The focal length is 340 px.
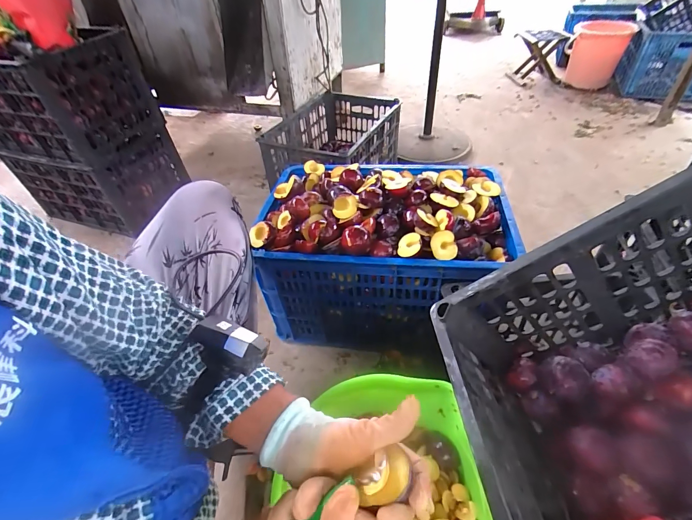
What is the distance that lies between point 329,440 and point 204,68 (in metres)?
1.323

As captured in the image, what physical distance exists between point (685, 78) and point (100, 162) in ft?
7.273

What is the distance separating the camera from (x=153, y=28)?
110.6 centimetres

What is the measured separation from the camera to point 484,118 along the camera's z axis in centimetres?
173.8

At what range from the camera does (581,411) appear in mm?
453

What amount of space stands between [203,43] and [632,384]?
4.558 feet

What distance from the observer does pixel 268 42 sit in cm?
109.9

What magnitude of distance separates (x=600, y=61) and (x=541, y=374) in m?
2.233

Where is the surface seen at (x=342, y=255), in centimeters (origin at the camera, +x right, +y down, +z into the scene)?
(-0.7, -0.8, 62.9)

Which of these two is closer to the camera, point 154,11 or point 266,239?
point 266,239

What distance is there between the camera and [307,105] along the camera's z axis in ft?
4.129

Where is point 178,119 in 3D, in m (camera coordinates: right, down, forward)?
(-0.925, -0.771, 1.848)

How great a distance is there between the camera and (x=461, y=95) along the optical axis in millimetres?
1955

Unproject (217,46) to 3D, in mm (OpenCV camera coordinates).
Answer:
(-427, -712, 1119)

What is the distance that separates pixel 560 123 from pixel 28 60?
1.994 metres

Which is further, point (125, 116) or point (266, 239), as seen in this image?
point (125, 116)

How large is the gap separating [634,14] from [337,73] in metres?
1.598

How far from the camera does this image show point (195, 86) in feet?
4.141

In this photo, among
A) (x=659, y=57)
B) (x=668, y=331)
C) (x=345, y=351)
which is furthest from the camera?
(x=659, y=57)

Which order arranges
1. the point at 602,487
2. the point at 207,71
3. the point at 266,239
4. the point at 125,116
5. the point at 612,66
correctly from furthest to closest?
the point at 612,66 > the point at 207,71 > the point at 125,116 > the point at 266,239 > the point at 602,487

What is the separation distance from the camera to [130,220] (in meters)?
1.125

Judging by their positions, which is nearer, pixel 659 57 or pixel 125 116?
pixel 125 116

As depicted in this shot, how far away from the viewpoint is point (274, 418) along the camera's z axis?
0.319 metres
